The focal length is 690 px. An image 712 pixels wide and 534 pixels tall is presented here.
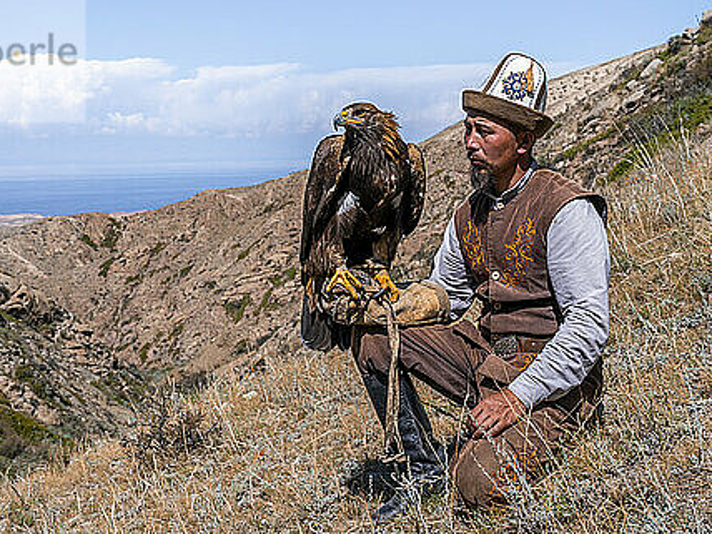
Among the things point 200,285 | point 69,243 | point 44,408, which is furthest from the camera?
point 69,243

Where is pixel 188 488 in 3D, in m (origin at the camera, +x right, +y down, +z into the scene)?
(-1.11, 1.47, 4.53)

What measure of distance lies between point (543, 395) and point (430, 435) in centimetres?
88

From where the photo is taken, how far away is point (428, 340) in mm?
3027

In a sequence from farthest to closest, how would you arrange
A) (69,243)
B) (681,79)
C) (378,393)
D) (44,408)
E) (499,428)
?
(69,243), (681,79), (44,408), (378,393), (499,428)

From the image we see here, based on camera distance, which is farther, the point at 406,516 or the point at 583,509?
the point at 406,516

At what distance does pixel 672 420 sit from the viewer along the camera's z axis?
10.0ft

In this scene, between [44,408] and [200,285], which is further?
[200,285]

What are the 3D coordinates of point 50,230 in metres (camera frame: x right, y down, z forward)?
(-16.48, -1.97, 36.49)

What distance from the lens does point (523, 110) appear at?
2.72m

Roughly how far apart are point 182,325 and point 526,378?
23.5 metres

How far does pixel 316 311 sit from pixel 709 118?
10.5m

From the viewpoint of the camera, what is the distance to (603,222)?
2.76 metres

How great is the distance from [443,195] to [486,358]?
1783 cm

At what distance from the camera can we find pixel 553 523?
260 centimetres

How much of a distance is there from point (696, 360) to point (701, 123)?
9243 millimetres

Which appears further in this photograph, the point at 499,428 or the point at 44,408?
the point at 44,408

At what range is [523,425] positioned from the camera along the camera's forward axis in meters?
2.73

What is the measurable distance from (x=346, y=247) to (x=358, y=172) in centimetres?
37

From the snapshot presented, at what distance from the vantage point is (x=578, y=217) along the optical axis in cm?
265

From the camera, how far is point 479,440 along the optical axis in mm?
2724

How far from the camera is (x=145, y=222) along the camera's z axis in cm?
3619

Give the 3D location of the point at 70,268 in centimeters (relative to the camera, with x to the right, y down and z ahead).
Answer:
(-1454, 9, 3449)
